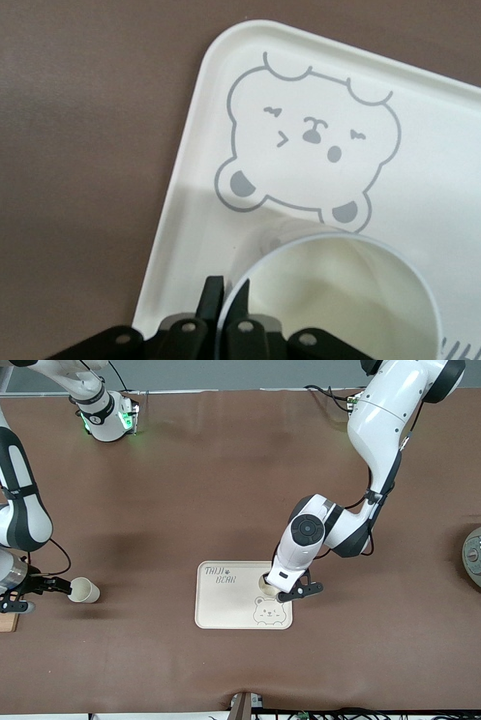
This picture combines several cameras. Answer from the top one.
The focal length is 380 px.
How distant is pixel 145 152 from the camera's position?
211 millimetres

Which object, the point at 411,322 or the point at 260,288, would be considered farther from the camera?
the point at 260,288

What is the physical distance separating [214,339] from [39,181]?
5.49 inches

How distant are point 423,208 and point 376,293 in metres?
0.07

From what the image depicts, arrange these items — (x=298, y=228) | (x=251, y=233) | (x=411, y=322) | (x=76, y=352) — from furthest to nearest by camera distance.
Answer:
1. (x=251, y=233)
2. (x=298, y=228)
3. (x=411, y=322)
4. (x=76, y=352)

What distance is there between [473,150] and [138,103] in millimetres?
198

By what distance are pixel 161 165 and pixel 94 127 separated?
0.138ft

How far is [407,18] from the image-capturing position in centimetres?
21.4

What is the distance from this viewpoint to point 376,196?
0.715ft

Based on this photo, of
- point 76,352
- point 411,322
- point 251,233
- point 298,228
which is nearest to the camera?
point 76,352

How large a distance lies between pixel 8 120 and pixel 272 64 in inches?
5.82

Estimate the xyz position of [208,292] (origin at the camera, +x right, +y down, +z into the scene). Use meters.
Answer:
(-0.012, 0.044, 0.148)

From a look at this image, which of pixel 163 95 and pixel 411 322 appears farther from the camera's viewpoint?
pixel 163 95

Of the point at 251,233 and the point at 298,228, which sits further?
the point at 251,233

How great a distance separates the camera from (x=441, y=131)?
8.54 inches

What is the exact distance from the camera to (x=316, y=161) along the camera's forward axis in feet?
0.70

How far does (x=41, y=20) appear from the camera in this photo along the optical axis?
0.20 meters

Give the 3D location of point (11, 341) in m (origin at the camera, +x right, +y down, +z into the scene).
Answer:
(-0.129, 0.091, 0.215)

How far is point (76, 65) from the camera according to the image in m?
0.20

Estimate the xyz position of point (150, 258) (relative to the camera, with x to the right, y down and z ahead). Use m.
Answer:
(-0.048, 0.042, 0.204)

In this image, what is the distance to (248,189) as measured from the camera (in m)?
0.21

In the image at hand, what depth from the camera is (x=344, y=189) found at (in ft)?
0.71

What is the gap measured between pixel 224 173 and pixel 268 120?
0.128ft
